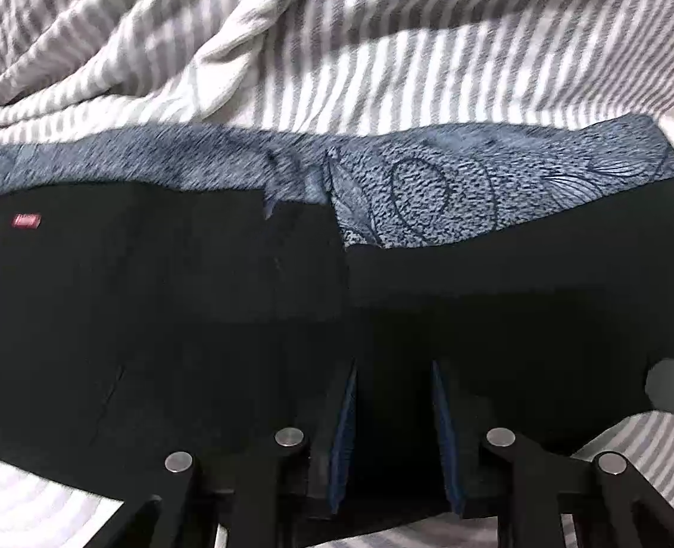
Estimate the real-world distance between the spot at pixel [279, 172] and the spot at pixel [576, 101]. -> 23.2 centimetres
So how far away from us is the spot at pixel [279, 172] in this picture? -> Around 19.0 centimetres.
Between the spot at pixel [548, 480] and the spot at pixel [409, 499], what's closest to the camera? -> the spot at pixel [548, 480]
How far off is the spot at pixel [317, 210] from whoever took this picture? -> 17.1 centimetres or so.
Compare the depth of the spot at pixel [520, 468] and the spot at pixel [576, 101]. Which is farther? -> My answer is the spot at pixel [576, 101].
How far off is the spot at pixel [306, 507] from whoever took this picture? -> The depth is 6.7 centimetres.
